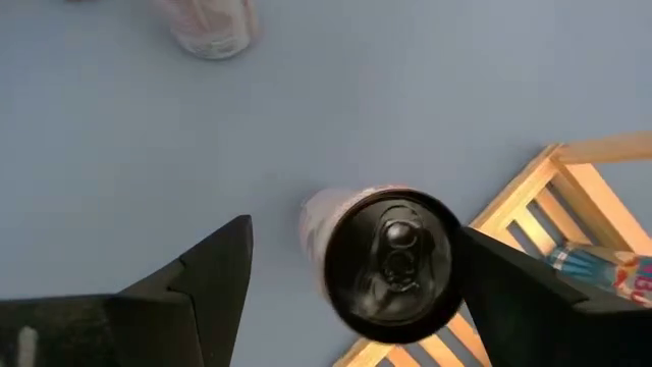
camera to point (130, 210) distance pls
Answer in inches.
10.2 in.
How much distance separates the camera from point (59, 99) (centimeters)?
25.6 cm.
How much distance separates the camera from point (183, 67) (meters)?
0.261 m.
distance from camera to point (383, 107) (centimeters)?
28.9 cm.
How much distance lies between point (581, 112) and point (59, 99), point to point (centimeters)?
46.1 cm.
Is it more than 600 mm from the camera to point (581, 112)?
No.
